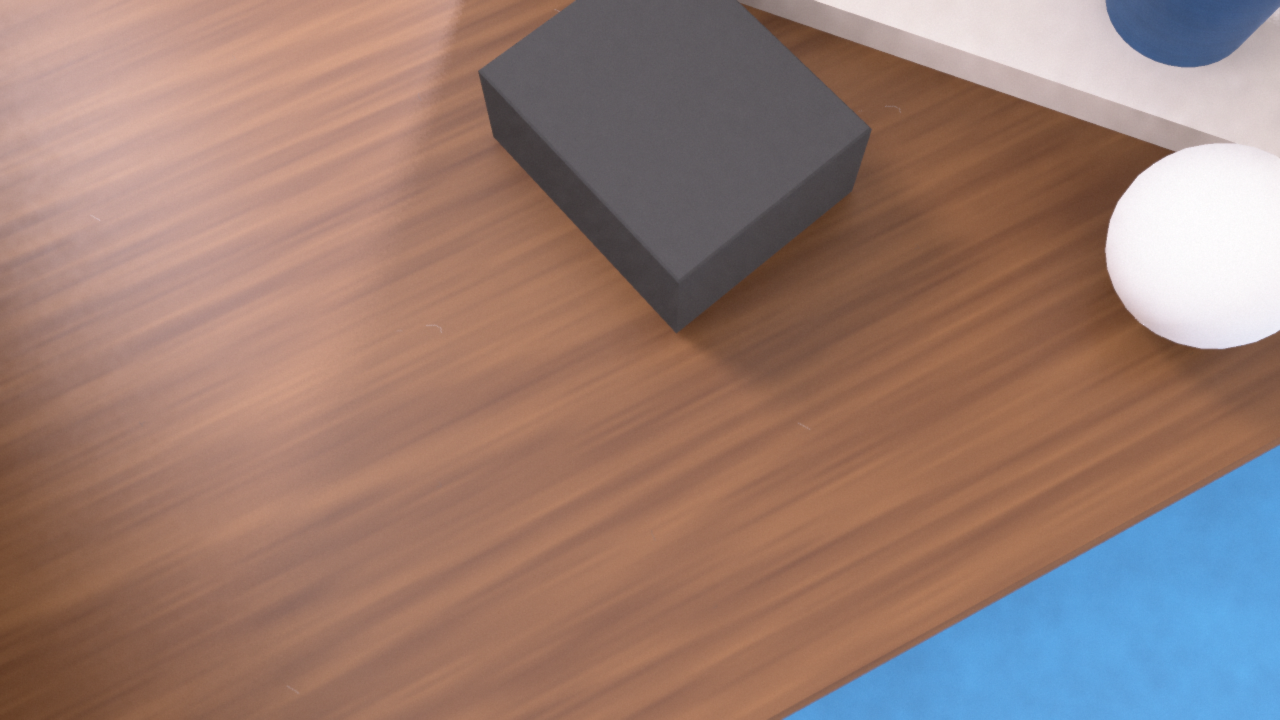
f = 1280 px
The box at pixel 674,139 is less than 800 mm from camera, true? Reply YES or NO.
YES.

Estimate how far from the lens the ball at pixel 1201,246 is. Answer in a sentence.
It's about 390 mm away.

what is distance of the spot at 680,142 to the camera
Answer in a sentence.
It's roughly 419 mm from the lens.

